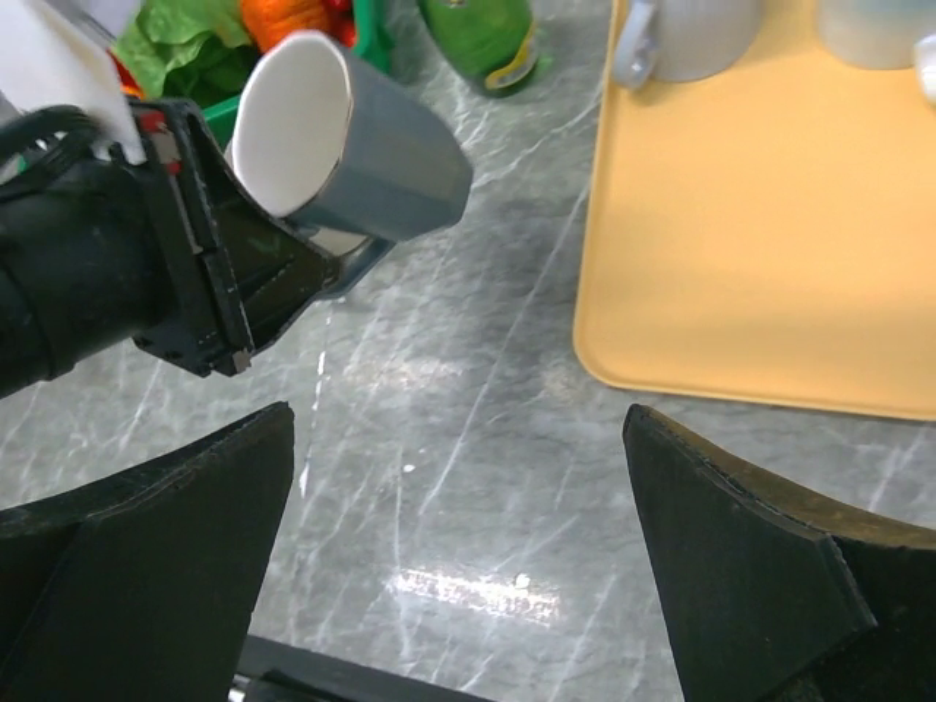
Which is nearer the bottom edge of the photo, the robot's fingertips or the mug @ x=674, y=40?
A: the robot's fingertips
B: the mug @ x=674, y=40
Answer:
A: the robot's fingertips
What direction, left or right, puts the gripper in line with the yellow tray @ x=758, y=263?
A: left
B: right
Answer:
B: right
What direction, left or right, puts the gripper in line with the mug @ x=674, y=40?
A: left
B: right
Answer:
B: right
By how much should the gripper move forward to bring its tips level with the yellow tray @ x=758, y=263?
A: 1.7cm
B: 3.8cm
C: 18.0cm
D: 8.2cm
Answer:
C: 18.0cm
